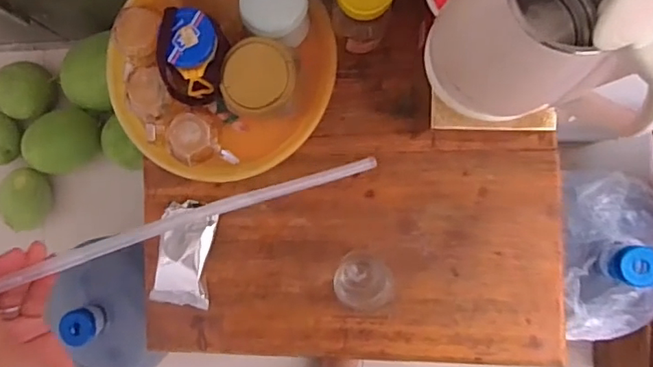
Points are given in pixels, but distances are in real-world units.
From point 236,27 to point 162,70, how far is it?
0.161 metres

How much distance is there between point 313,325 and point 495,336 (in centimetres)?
23.6

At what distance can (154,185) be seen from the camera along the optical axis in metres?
0.741

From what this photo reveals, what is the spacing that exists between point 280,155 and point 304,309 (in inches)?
8.50

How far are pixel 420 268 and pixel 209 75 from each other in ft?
1.269

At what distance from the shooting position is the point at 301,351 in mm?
756

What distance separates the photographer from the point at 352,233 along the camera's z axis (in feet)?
2.522

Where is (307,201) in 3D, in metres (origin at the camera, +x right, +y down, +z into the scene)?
(-0.029, 0.026, 0.760)

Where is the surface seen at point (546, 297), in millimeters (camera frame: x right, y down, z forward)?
(276, 147, 750)

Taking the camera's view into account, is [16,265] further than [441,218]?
No

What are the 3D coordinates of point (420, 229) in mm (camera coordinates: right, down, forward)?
(123, 63, 770)

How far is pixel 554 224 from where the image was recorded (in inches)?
29.51

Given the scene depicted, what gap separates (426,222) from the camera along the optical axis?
2.526 feet

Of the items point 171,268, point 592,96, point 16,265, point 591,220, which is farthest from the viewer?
point 591,220

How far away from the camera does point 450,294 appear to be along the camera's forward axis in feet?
2.490

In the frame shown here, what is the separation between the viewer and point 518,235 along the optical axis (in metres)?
0.752

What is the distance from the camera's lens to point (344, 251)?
0.753 metres

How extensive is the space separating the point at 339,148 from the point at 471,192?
0.184 metres

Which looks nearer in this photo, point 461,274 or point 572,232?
point 461,274

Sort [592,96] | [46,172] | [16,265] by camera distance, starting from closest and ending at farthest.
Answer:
[16,265] < [592,96] < [46,172]

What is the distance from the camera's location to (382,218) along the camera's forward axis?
0.773m

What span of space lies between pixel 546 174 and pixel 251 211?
39.0 centimetres
